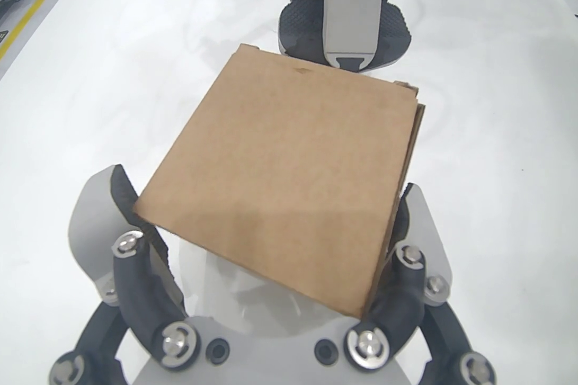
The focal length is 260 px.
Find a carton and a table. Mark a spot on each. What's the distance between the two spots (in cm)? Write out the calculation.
Carton: at (279, 165), depth ≈ 9.2 cm
Table: at (482, 154), depth ≈ 17.0 cm
Gap across the image ≈ 14.2 cm
Depth gap = 17.0 - 9.2 = 7.8 cm
Straight-line distance = √(gap across the image² + depth gap²) = √(14.2² + 7.8²) = 16.2 cm
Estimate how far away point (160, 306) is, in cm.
6.7
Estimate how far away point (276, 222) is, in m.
0.084
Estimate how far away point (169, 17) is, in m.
0.263
